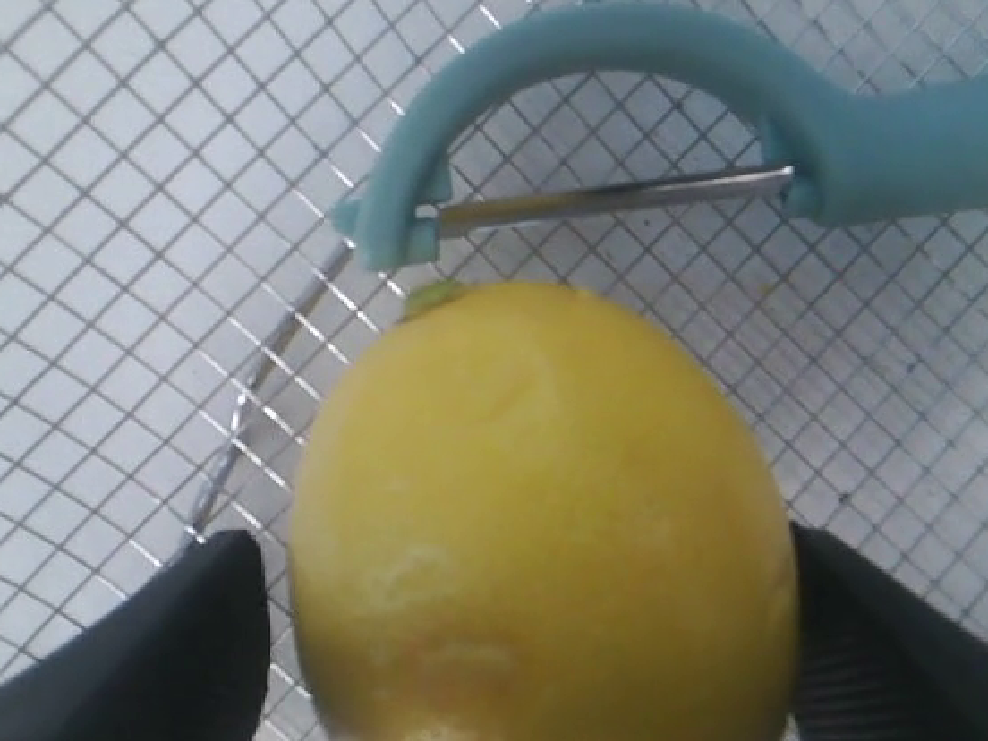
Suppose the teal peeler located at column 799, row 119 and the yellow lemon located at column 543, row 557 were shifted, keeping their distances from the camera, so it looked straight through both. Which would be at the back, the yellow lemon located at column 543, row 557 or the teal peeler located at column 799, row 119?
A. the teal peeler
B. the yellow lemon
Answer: A
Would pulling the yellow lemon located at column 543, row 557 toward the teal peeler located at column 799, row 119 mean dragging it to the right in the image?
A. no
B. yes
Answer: B
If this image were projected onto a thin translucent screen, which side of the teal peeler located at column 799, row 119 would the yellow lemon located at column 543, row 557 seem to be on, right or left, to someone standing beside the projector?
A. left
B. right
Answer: A
